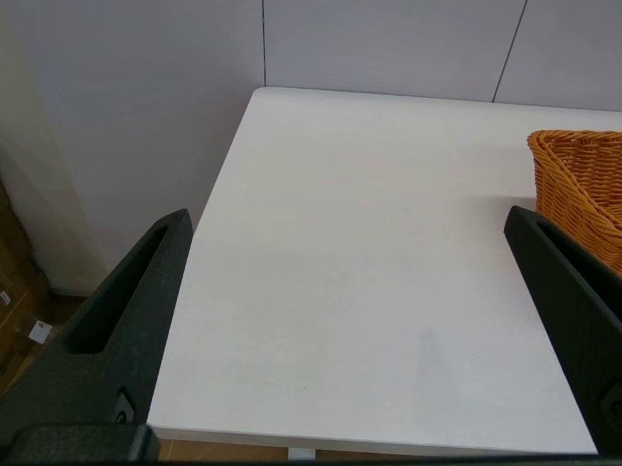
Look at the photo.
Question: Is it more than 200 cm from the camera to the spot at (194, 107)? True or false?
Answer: False

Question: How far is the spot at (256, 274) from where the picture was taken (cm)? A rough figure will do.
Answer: Approx. 39 cm

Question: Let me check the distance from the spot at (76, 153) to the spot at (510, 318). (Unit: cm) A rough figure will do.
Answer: Approx. 85 cm

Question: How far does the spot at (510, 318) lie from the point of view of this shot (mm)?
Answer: Approx. 365 mm

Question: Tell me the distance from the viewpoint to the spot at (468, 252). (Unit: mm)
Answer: Approx. 427 mm

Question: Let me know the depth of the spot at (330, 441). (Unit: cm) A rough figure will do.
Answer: Approx. 28 cm

